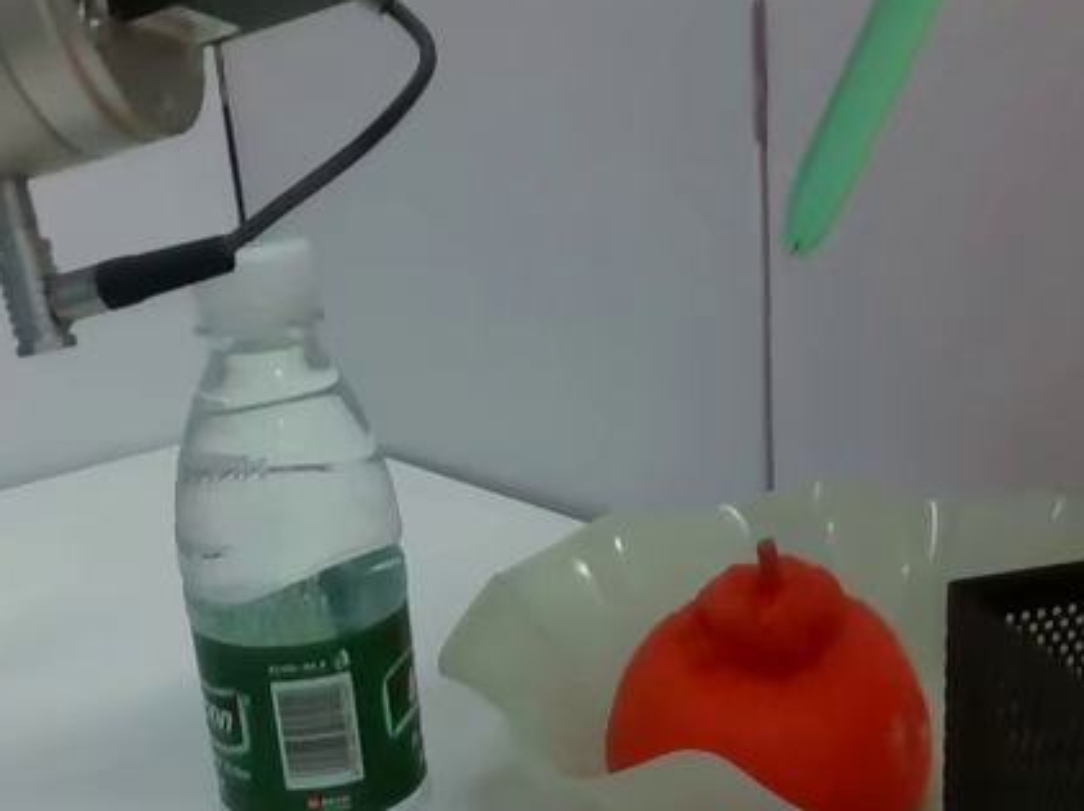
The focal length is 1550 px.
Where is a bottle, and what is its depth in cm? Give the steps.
Position in the image: (299, 634)
Opposite edges: (182, 591), (401, 558)
Size in pixels = sqrt((401 - 182)**2 + (591 - 558)**2) = 221 px
Actual size ~ 5.8 cm
Depth = focal length * actual size / size in pixels = 1550 * 5.8 / 221 = 40.7 cm
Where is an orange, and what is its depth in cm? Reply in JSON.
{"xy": [768, 696], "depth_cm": 41.5}
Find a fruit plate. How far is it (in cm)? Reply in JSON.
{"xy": [549, 634], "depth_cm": 48.7}
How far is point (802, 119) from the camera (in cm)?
54.5
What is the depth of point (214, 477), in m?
0.39
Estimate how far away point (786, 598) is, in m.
0.42
